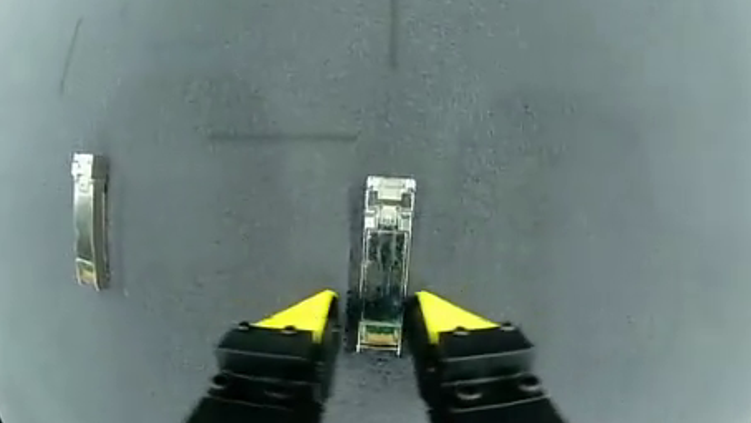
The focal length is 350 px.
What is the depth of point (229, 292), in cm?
11.0
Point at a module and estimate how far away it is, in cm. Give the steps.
Position in the image: (383, 234)
Edge pixels: (359, 263), (409, 267)
Apparent span = √((409 − 359)² + (267 − 263)²) = 50 px
Real span ≈ 1.6 cm
Distance = focal length × real span ÷ apparent span = 350 × 1.6 ÷ 50 = 11.2 cm
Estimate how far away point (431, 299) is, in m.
0.103
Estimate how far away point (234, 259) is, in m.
0.111
